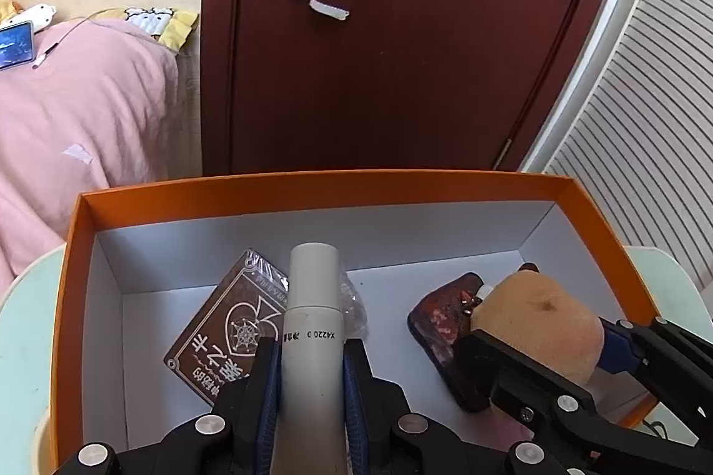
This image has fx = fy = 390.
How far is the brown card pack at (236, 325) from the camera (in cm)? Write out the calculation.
Physical size ~ 5.5 cm
Edge pixels: (189, 385), (280, 270)
Size in the image = sqrt((280 - 189)**2 + (385 - 270)**2) = 147 px
Distance = focal length * physical size / size in the image = 390 * 5.5 / 147 = 14.6 cm
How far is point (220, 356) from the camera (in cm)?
13.3
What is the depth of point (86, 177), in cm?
33.7
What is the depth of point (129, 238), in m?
0.14
